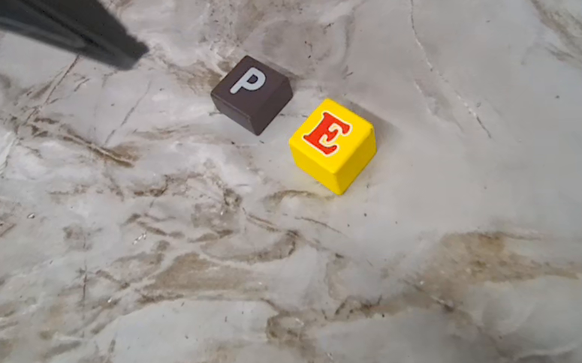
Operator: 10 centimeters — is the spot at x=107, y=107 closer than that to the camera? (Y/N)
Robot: N
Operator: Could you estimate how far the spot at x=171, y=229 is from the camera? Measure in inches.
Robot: 9.5
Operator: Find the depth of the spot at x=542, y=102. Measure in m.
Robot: 0.229
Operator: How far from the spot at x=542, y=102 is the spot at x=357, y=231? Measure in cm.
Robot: 10.4
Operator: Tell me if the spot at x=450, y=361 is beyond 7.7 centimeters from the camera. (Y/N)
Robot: Y
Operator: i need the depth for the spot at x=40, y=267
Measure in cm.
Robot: 24.6
